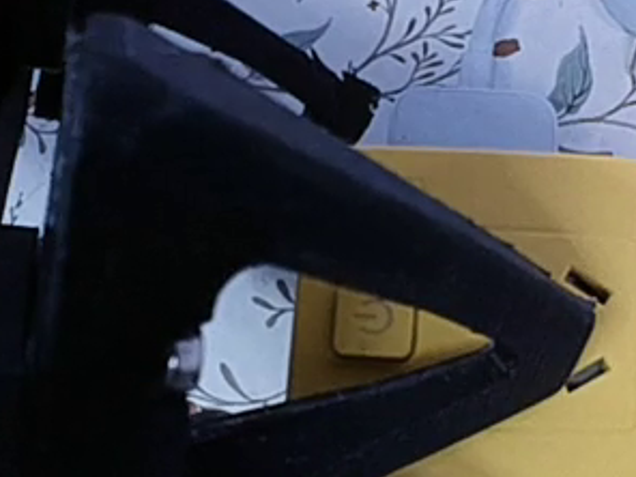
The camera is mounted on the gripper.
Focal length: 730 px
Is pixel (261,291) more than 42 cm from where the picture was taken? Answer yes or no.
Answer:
no
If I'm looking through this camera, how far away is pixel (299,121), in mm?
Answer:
67 mm
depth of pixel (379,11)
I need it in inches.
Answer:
9.2 in
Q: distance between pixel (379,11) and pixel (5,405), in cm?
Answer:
20.2 cm
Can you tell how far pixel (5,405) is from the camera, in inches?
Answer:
2.3 in
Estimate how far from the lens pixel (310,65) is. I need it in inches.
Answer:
6.6 in
